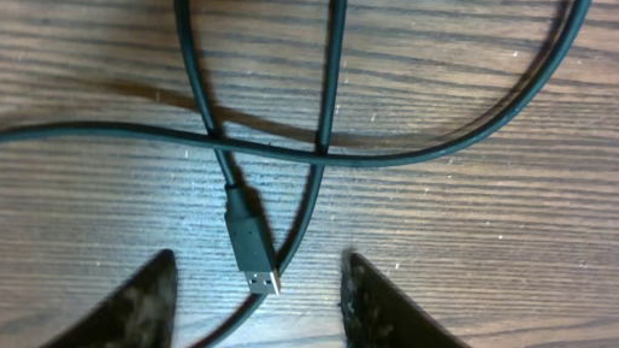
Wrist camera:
Input: Compute the distance along the gripper's forward axis from the finger tips to the small USB plug at pixel 246,226.
(A) 4.0 centimeters
(B) 2.0 centimeters
Output: A
Input: Determine whether the gripper is lined up with the small USB plug at pixel 246,226 to a tolerance of 5.1 centimeters.
(A) Yes
(B) No
Output: A
